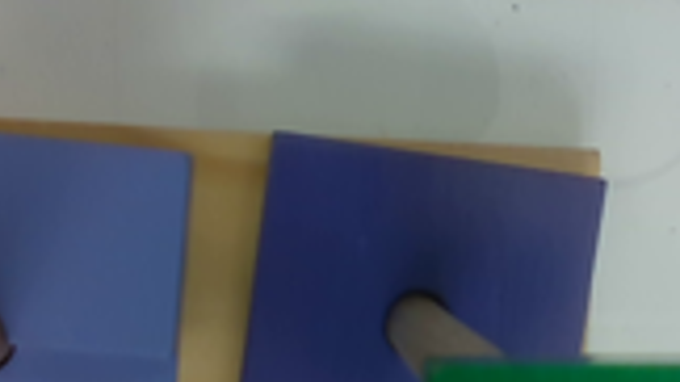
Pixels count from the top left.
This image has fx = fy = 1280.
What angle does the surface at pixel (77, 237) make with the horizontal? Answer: approximately 1 deg
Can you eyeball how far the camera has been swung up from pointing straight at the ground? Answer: approximately 3 deg
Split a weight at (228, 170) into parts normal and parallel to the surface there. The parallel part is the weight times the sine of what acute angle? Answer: approximately 8 deg
